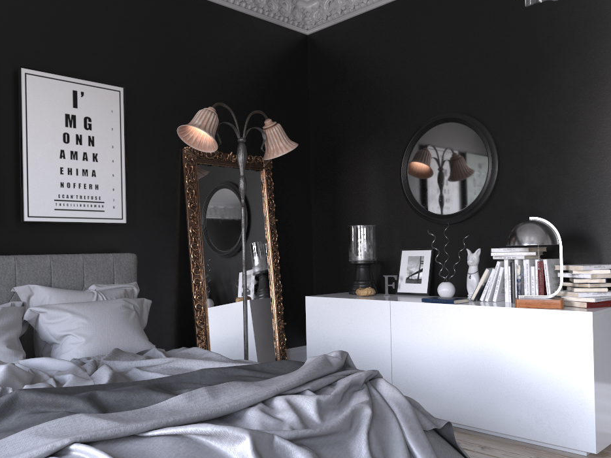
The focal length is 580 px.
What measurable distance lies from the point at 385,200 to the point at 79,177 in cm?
264

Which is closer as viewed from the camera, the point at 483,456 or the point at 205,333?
the point at 483,456

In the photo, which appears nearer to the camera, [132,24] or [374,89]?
[132,24]

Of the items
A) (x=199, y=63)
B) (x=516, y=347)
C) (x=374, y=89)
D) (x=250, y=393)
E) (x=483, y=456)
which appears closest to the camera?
(x=250, y=393)

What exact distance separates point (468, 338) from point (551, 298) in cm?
61

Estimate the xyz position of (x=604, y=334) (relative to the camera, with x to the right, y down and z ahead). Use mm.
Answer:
(1842, 652, 3579)

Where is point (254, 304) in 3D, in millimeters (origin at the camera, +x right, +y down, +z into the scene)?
(-461, 680, 5213)

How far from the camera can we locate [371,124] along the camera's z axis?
5465 mm

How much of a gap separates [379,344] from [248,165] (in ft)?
6.64

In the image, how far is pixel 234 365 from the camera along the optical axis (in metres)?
2.91

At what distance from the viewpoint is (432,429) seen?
259 centimetres

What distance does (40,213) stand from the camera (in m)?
4.01

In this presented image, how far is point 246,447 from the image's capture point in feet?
6.21

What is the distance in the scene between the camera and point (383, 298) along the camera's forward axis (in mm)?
4686

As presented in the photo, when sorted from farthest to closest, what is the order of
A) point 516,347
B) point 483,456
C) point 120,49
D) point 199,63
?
point 199,63, point 120,49, point 516,347, point 483,456

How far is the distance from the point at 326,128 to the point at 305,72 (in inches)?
25.9

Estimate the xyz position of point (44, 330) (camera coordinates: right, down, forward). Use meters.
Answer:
(-1.60, 0.62, 3.51)

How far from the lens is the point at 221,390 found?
7.65ft

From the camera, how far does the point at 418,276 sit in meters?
4.98

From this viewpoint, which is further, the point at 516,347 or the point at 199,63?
the point at 199,63

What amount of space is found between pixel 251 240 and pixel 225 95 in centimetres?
133

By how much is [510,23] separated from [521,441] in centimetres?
307

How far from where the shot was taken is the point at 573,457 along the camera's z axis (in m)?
3.49
